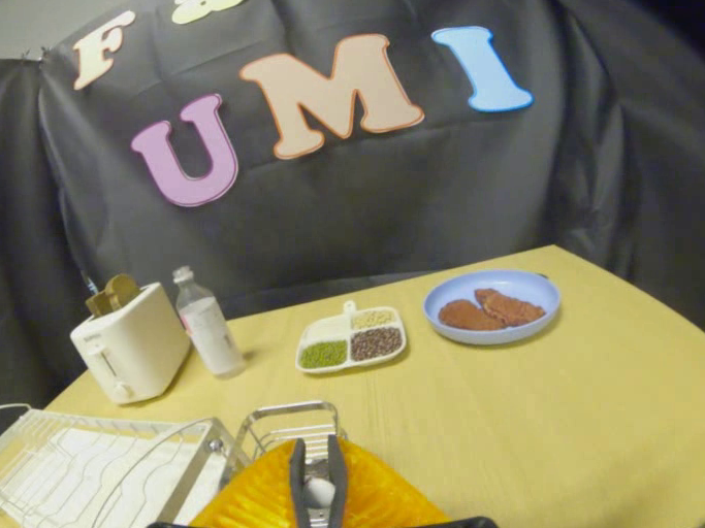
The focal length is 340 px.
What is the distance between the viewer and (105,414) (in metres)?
0.432

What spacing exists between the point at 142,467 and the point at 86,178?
96.6 cm

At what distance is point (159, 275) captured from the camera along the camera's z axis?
0.862 m

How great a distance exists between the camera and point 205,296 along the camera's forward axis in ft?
1.486

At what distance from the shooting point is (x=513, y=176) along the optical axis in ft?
2.251

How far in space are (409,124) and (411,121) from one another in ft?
0.034

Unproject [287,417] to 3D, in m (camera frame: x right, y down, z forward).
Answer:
(-0.074, 0.205, 0.354)

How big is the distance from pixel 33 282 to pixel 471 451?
1158mm

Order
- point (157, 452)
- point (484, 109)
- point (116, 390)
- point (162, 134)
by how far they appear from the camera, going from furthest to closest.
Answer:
point (162, 134)
point (484, 109)
point (116, 390)
point (157, 452)

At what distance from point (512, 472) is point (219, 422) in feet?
0.842

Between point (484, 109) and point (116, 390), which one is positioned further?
point (484, 109)

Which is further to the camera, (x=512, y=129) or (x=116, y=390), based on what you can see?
(x=512, y=129)

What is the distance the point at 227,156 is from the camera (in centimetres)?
75.2

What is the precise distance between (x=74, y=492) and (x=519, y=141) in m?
1.087

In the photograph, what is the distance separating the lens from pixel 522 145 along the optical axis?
2.177 ft

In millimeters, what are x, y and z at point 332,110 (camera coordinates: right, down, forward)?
(-35, -407, 704)

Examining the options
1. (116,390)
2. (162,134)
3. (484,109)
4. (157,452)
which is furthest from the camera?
(162,134)

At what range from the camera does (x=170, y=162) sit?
762 mm

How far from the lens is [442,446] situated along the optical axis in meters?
0.264

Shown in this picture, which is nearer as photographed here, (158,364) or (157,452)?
(157,452)

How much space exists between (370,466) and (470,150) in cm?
75.5

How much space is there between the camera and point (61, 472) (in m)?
0.250

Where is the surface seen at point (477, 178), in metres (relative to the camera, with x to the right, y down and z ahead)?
(0.283, -0.227, 0.711)
